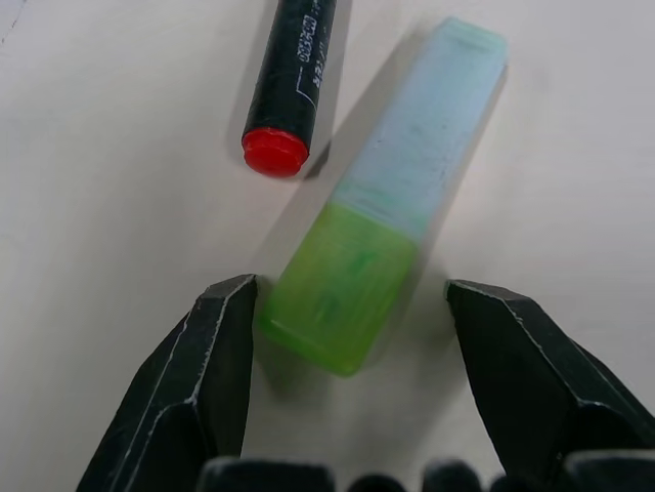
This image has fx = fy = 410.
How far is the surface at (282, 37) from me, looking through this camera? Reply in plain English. 121 millimeters, roughly.
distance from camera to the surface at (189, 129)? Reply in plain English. Roughly 127 millimeters.
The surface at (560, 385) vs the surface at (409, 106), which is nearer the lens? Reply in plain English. The surface at (560, 385) is nearer.
